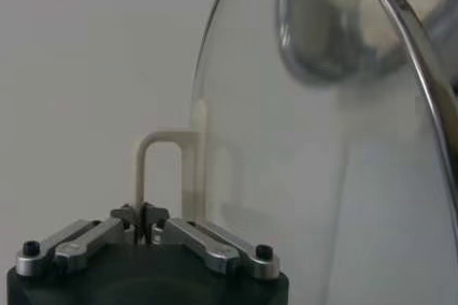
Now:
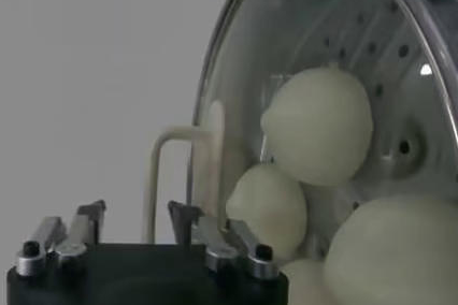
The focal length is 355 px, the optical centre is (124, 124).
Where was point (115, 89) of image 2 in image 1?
out of view
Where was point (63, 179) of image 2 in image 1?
[137, 31]
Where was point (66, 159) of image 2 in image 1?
[141, 12]
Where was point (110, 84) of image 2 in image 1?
out of view
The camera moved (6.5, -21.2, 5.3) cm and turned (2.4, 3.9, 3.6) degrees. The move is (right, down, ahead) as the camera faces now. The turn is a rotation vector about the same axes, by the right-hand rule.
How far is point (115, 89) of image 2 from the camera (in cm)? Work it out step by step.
Match in image 1: out of view, so can't triangulate
Depth by eye ≈ 53.8 cm
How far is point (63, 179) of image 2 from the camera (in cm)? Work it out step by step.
Match in image 1: (137, 31)
Lens distortion: small
Without the rotation = (137, 31) rotated by (-2.4, -3.9, -3.6) degrees = (107, 47)
Shift in y = 47 − 179 = -132 px
Pixels from centre = 47 − 124 = -77 px
Depth = (focal length × move down − pixels from centre × move ahead) / shift = (355 × (-21.2) − (-77) × 5.3) / (-132) = (-7526 − (-408.1)) / (-132) = -7117.9 / (-132) = 53.9 cm
